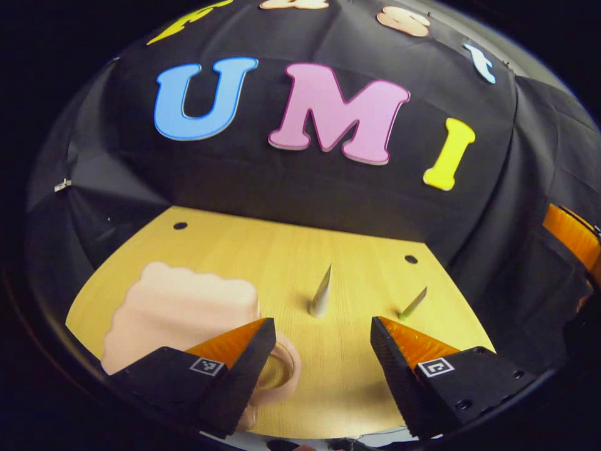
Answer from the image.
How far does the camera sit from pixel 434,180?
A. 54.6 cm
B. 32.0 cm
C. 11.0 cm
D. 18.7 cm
A
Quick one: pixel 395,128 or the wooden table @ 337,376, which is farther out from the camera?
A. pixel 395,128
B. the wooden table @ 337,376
A
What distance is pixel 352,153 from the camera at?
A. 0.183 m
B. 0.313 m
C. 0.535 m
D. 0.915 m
C
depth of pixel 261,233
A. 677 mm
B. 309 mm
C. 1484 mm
A
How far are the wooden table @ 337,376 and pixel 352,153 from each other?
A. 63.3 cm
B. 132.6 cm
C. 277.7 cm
A
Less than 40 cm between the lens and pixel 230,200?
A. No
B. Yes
A
